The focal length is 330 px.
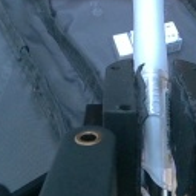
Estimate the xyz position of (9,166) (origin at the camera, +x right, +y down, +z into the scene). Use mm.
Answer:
(-43, 34, 170)

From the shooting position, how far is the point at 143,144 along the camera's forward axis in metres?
0.093

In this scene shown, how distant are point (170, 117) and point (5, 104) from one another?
0.110 meters

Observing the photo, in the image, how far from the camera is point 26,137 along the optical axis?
0.569 feet

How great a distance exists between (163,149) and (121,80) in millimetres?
23

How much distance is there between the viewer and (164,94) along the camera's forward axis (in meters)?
0.102

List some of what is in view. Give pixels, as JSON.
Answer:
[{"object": "clear pen", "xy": [149, 34]}]

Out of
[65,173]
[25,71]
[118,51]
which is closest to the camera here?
[65,173]

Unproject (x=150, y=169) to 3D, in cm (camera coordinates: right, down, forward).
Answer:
(1.5, 2.0, 9.1)

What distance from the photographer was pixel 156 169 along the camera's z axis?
91 mm

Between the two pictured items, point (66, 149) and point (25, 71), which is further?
point (25, 71)

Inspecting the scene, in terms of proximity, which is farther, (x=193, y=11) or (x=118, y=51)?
(x=193, y=11)

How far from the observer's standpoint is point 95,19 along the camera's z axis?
23.6 cm

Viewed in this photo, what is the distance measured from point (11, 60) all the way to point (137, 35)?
0.097 meters

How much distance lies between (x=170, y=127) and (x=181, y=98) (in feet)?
0.034

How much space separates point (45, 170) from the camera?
16.4cm

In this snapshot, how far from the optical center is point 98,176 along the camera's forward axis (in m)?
0.064

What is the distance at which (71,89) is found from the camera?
20.3 cm
